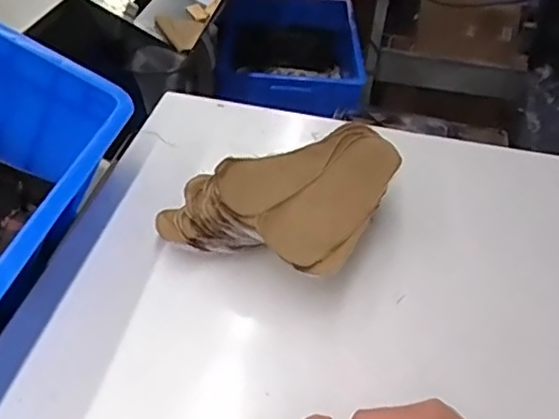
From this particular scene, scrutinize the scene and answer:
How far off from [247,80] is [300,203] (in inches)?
33.10

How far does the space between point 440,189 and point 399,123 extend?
577 mm

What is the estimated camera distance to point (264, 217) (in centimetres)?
52.1

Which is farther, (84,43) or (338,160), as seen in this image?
(84,43)

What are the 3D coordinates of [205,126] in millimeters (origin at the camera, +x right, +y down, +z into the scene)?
(-88, -100, 712)

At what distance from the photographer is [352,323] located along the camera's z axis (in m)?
0.730

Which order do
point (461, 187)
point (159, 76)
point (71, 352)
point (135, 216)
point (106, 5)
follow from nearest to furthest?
point (71, 352) → point (135, 216) → point (461, 187) → point (106, 5) → point (159, 76)

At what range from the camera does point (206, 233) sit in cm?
55.3

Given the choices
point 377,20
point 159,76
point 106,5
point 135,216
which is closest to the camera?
point 135,216

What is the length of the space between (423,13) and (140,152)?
139.1cm

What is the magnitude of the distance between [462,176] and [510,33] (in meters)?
1.273

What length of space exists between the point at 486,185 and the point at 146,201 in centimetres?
41.9

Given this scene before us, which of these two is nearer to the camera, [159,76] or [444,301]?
[444,301]

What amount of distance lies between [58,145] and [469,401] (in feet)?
1.939

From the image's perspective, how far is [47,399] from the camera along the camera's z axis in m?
0.451

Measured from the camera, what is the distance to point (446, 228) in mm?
777

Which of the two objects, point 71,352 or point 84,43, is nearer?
point 71,352

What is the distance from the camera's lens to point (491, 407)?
2.505ft

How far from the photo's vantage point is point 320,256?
20.74 inches

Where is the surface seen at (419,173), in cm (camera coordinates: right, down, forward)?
(17.3, -4.5, 73.4)

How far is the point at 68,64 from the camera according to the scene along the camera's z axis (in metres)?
0.597

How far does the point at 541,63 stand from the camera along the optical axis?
1465 mm

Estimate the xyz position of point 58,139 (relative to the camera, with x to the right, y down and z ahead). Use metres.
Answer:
(-0.239, -0.076, 0.645)
